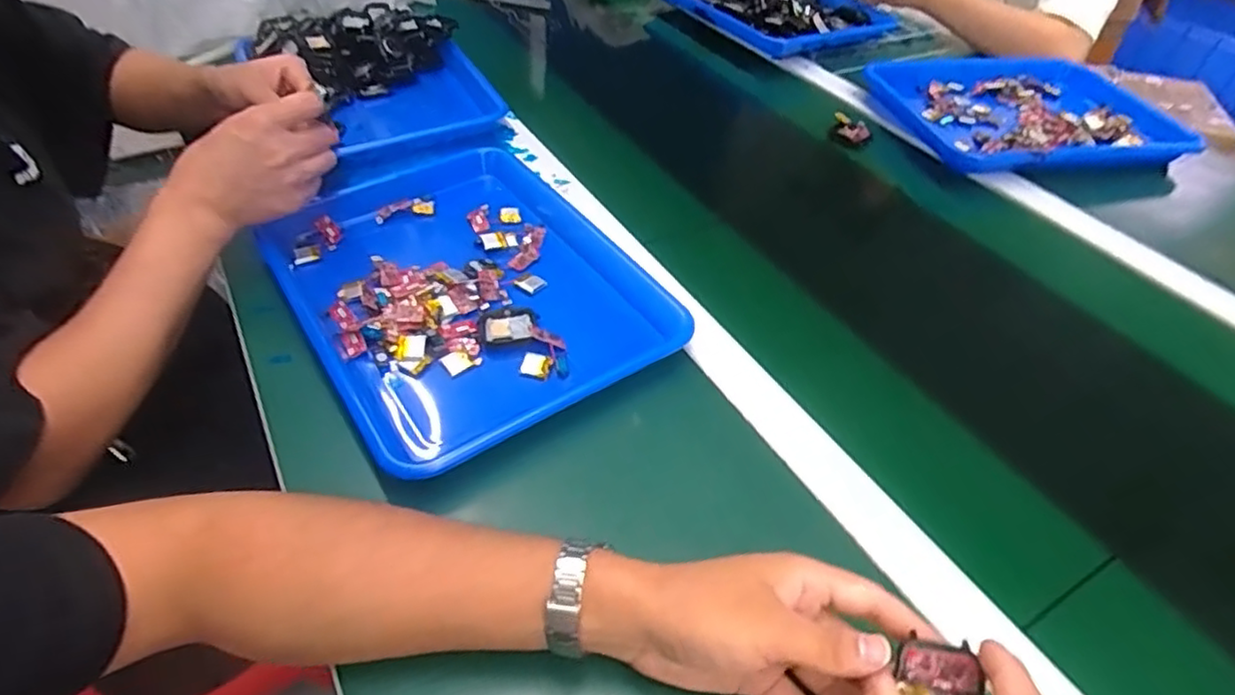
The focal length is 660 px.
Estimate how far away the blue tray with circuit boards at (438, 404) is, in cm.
54.4
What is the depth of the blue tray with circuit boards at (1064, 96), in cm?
78.5
